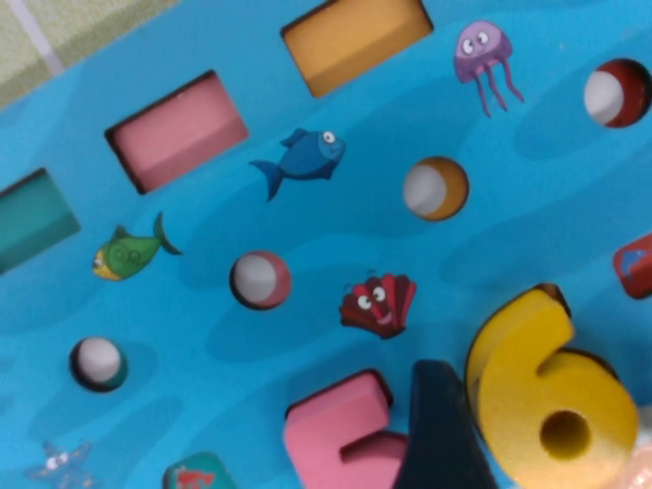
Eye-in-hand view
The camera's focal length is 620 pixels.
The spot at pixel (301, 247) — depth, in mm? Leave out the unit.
124
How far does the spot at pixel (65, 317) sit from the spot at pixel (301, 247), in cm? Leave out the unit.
5.1
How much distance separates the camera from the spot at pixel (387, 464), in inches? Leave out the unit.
4.9
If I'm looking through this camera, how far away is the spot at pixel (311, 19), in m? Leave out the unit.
0.119
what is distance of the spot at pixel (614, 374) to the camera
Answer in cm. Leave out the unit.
12.5
